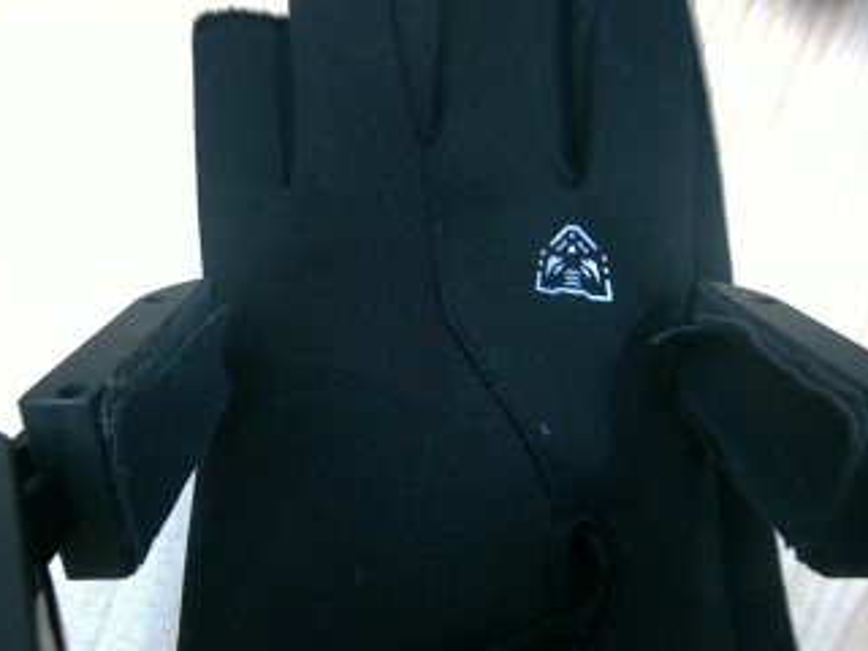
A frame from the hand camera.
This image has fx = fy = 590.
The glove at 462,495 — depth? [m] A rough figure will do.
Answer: 0.10 meters
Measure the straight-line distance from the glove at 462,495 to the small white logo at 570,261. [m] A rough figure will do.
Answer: 0.05 meters
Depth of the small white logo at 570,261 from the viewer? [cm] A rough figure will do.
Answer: 11 centimeters
